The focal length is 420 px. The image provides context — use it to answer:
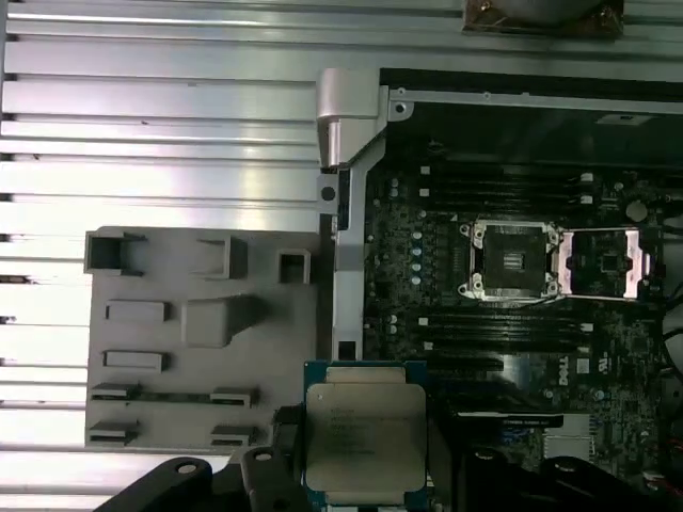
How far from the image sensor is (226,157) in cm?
41.2

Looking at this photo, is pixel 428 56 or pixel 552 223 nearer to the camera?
pixel 552 223

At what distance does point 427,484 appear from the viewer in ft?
0.481

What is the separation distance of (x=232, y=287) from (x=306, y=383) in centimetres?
26.7

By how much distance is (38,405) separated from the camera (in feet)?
1.319

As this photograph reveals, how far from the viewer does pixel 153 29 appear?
416 millimetres

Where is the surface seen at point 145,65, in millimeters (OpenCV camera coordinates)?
(-194, -194, 415)

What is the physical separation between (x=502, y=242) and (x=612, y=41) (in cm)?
24.1

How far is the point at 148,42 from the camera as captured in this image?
416mm

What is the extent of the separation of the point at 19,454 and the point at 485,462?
47.2cm

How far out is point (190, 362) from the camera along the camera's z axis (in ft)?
1.305

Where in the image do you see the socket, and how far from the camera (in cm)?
[512, 261], 39.0 cm

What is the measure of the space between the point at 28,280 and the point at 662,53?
66.6cm

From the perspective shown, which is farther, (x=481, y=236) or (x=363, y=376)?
(x=481, y=236)

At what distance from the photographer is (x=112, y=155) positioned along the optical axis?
411mm

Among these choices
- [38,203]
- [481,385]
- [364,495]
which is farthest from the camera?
[38,203]

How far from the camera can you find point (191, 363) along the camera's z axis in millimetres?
398

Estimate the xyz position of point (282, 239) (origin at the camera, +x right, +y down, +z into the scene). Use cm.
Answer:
(-5.6, -2.1, 40.4)
